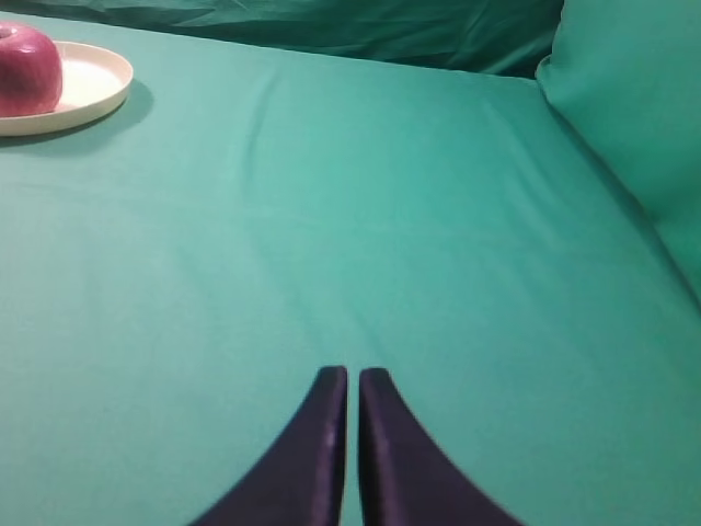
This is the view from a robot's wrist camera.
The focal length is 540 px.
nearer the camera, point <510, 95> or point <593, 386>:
Point <593, 386>
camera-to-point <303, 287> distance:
0.342 m
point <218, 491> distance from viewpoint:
0.238 m
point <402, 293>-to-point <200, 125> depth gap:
0.151 m
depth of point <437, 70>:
0.667 m
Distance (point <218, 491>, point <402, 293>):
0.163 m
